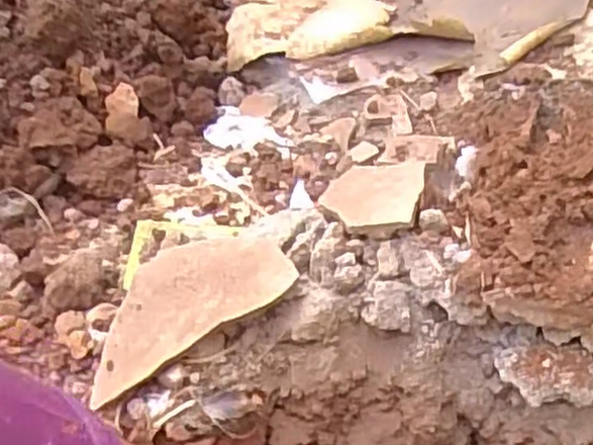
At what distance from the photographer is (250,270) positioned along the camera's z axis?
1.414 ft

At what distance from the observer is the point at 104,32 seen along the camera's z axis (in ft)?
2.003

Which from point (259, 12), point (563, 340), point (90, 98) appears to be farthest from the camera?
point (259, 12)

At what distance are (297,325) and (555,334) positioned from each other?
5.96 inches

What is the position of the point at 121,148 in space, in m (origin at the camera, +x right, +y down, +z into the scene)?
(-0.130, -0.056, 0.568)

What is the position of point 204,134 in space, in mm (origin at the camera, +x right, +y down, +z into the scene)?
(-71, -70, 590)

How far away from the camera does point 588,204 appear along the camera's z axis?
416 mm

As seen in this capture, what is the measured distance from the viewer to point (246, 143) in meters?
0.567

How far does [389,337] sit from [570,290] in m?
0.113

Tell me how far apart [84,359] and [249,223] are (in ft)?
0.460

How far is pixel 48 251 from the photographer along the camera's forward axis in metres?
0.494

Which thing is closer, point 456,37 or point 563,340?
point 563,340

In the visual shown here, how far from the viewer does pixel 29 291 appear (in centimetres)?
46.7

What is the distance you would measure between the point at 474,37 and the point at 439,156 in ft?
0.531

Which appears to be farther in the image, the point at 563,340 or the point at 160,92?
the point at 160,92

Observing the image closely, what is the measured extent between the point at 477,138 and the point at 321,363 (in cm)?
19.4

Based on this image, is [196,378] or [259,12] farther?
[259,12]

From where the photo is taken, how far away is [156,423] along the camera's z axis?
0.398 metres

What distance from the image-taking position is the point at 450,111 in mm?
533

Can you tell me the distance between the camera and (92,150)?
0.550 meters

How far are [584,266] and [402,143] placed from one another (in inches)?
6.68

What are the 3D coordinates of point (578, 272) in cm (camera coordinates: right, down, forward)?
(16.2, 2.9, 39.0)

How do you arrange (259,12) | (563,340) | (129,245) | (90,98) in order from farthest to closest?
(259,12) > (90,98) > (129,245) > (563,340)
